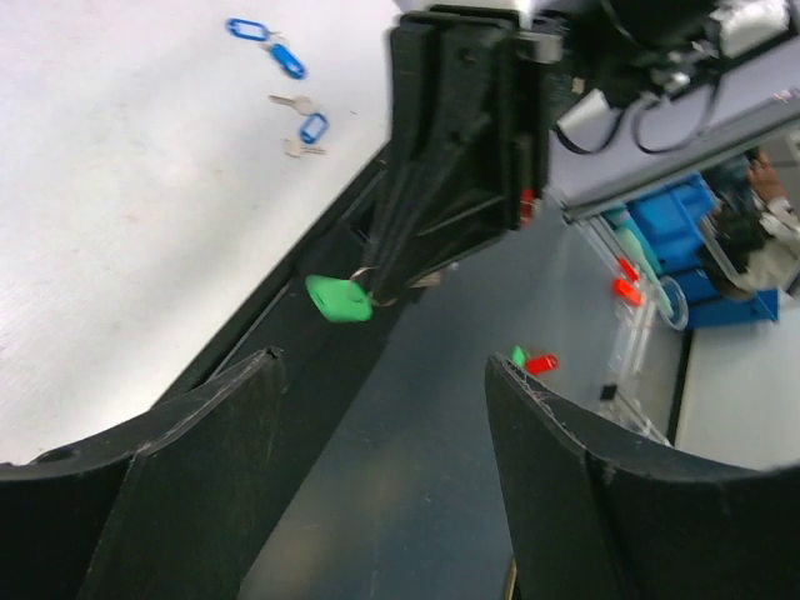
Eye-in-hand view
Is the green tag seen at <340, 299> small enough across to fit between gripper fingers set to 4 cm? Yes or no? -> yes
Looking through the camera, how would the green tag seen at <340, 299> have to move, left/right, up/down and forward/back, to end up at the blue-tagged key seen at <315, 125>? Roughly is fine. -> 7 cm to the left / 21 cm up / 35 cm forward
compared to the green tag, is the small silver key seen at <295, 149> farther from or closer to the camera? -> farther
